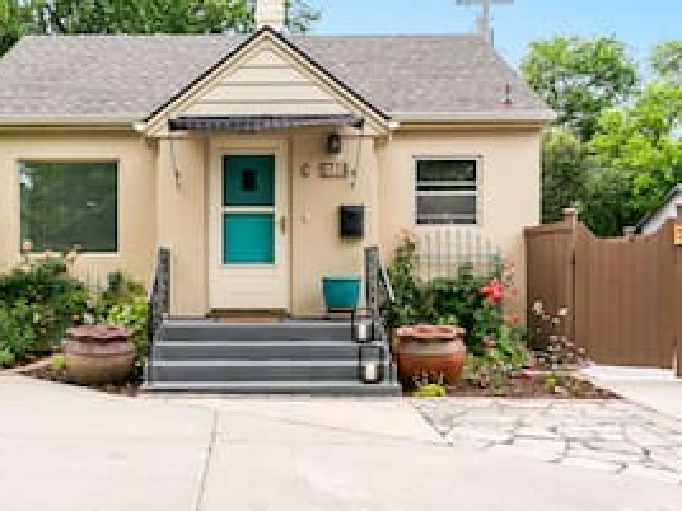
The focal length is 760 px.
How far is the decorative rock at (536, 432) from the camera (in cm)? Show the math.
Edges: (514, 431), (557, 433)
Actual span: about 34.0 cm
Apparent span = sqrt((557 - 514)^2 + (433 - 431)^2) = 43 px
Distance = focal length * actual span / apparent span = 760 * 34.0 / 43 = 600.9 cm
